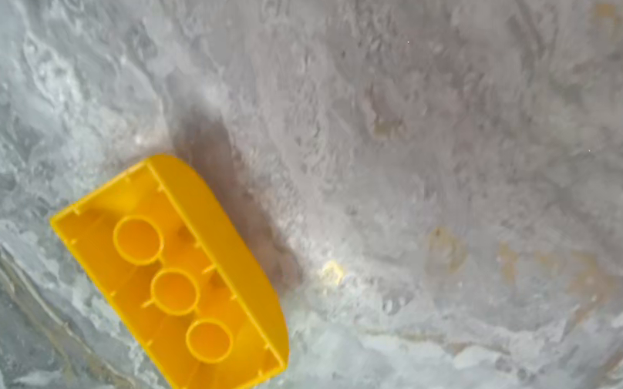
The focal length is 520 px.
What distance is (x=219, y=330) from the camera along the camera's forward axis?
0.151 metres

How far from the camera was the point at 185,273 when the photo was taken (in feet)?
0.462

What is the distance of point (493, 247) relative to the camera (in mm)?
152

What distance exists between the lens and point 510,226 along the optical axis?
149 mm

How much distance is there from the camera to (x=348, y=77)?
13.9cm

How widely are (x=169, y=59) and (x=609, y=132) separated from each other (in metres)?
0.122

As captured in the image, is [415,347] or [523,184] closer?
[523,184]

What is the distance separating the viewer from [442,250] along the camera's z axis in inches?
6.05

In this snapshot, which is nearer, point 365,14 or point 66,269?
point 365,14

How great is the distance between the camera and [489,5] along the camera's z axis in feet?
0.422

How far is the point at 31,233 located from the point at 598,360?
18.0cm

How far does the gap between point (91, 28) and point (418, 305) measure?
0.119 m

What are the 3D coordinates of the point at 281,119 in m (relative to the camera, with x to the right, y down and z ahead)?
(-0.008, -0.020, 0.145)

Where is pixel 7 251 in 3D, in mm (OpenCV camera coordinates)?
(-93, 16, 169)

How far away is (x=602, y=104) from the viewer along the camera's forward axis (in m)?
0.134

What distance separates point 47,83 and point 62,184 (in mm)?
28

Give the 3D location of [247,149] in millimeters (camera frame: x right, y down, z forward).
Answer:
(-18, -12, 150)

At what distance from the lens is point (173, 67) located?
0.144 metres

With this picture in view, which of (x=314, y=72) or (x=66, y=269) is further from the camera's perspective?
(x=66, y=269)

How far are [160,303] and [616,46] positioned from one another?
136 mm

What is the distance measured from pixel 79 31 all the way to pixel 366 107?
3.15 inches
